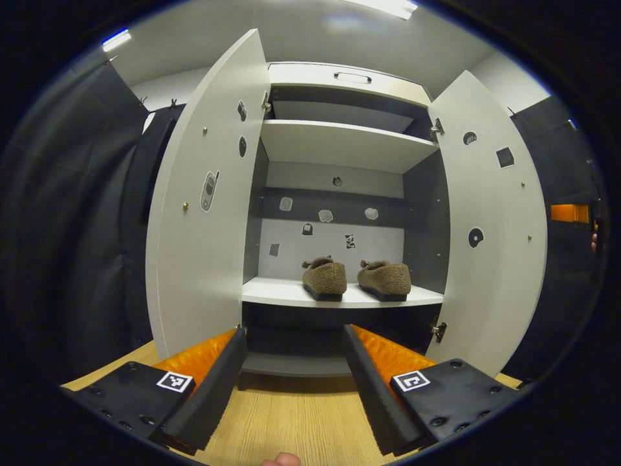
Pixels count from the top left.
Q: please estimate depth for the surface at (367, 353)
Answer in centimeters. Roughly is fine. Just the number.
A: 10
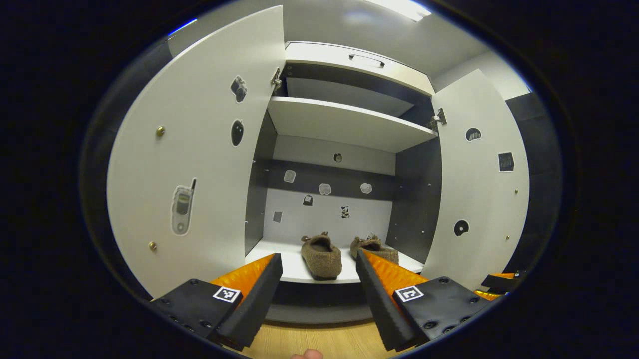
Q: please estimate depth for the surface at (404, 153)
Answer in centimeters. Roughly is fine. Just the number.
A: 60
